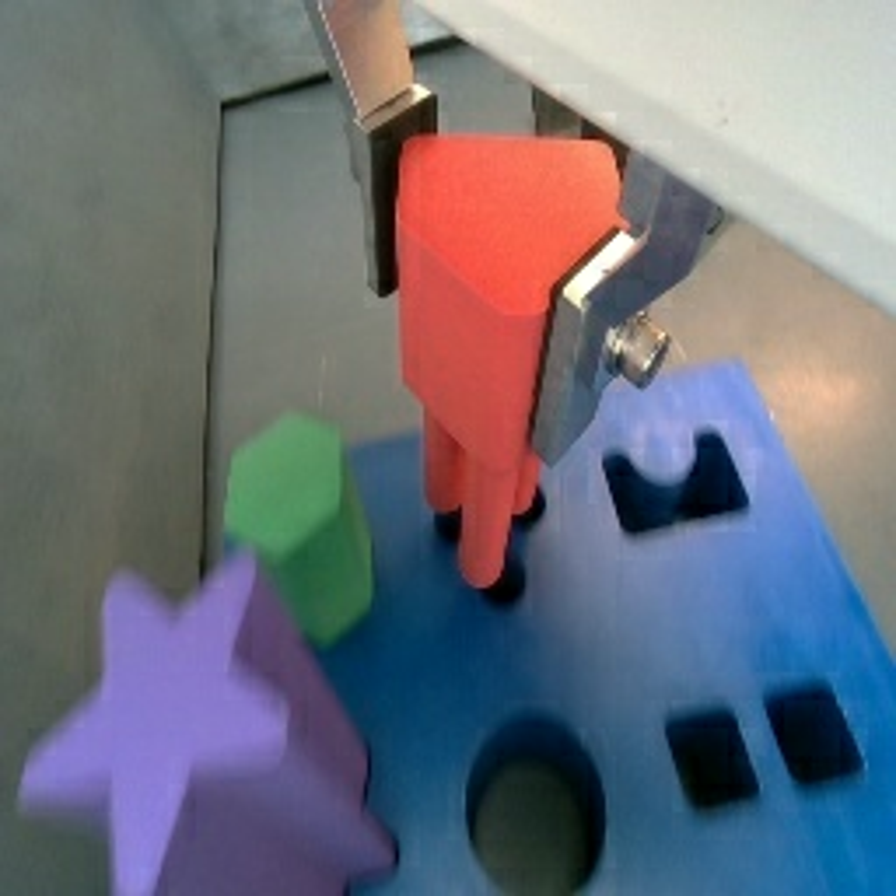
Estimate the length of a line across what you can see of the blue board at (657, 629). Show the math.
Actual size ≈ 17.7 cm
Edges: (358, 629), (873, 629)
Size in the image = 873 − 358 = 515 px
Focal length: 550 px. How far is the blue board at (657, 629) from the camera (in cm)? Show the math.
Distance = focal length × actual size / size in the image = 550 × 17.7 / 515 = 18.9 cm
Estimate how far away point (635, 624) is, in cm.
19.2
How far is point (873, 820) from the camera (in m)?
0.158
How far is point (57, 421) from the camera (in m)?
0.250
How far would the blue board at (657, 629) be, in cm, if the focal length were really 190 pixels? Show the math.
Distance = focal length × actual size / size in the image = 190 × 17.7 / 515 = 6.5 cm
